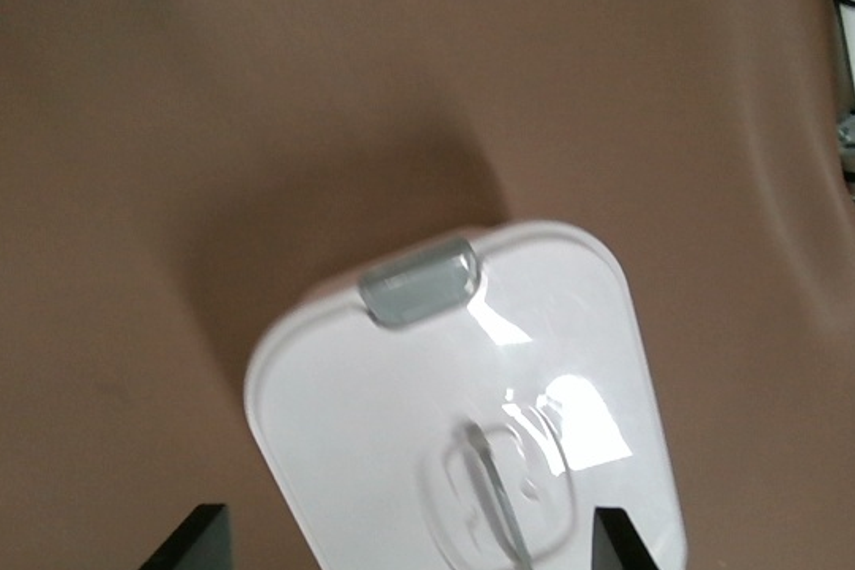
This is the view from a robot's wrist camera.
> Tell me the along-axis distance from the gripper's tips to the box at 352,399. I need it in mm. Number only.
184
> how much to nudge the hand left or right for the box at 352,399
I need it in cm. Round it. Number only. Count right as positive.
-5
